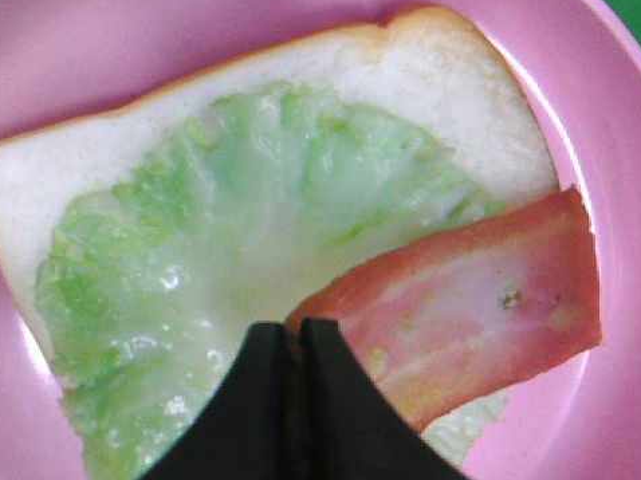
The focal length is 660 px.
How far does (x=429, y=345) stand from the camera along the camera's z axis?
0.505 ft

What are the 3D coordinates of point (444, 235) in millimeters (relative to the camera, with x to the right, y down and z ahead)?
(29, -1, 157)

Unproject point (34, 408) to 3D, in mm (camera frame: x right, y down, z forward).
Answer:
(-72, 42, 168)

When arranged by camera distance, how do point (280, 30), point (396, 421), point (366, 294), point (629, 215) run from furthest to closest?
point (629, 215), point (280, 30), point (366, 294), point (396, 421)

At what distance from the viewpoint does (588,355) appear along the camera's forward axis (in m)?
0.203

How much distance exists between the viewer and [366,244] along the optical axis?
15.9 cm

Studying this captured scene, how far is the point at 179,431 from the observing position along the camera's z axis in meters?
0.155

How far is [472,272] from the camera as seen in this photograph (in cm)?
15.7

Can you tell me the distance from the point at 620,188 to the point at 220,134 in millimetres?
113

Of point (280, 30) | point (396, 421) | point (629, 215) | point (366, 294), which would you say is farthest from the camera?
point (629, 215)

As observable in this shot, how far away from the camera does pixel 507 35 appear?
0.558 feet

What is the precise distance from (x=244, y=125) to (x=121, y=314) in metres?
0.051

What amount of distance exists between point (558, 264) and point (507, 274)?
0.049 ft

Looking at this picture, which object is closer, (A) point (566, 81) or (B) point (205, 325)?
(B) point (205, 325)

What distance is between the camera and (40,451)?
0.169 meters

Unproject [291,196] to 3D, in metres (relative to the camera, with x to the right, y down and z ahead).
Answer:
(-0.007, -0.010, 0.155)

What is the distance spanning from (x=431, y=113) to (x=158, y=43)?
69 mm

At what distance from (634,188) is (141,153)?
0.434 ft

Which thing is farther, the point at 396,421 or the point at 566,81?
the point at 566,81

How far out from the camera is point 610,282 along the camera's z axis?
0.198 m

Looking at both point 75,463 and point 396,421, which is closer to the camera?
point 396,421

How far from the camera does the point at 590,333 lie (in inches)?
6.84
